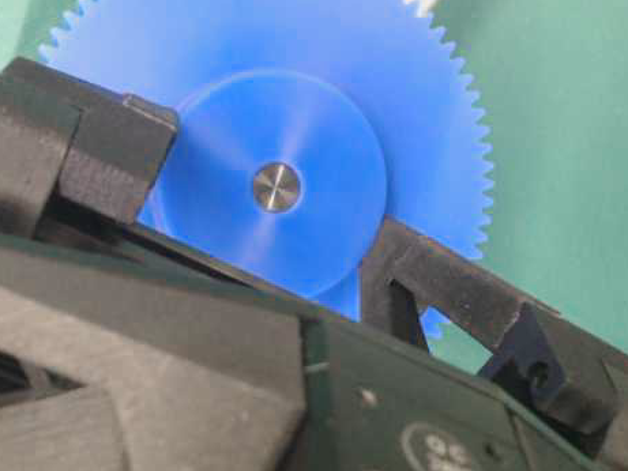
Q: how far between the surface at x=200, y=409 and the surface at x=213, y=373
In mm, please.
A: It's about 4 mm.
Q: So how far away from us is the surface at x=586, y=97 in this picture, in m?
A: Somewhere near 0.276 m.
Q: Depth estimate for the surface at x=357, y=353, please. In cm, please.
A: About 10.4 cm.
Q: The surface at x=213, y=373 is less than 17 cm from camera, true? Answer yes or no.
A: Yes.
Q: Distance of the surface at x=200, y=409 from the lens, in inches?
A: That's 3.5 in.
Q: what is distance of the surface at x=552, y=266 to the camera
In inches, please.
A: About 11.0 in.
